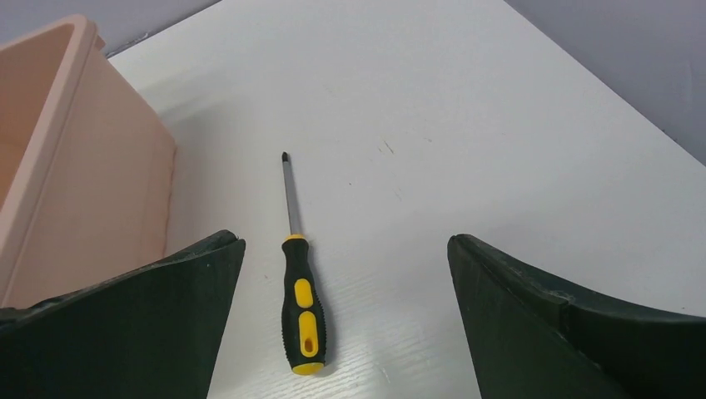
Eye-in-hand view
Estimate depth: the spot at pixel (x=575, y=182). 25.8 centimeters
How far back from the lens is the bin at pixel (x=100, y=183)? 26.5 centimeters
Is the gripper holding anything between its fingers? No, nothing is gripped
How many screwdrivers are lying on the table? One
How far away from the viewer does the screwdriver at pixel (x=294, y=262) sit? 26.9 centimeters
Give me the depth of the spot at pixel (x=315, y=152). 34.0 centimeters
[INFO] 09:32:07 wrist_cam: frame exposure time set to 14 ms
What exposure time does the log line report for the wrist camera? The log line reports an exposure time of 14 ms.
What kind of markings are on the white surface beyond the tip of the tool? Small dark scratches or specks
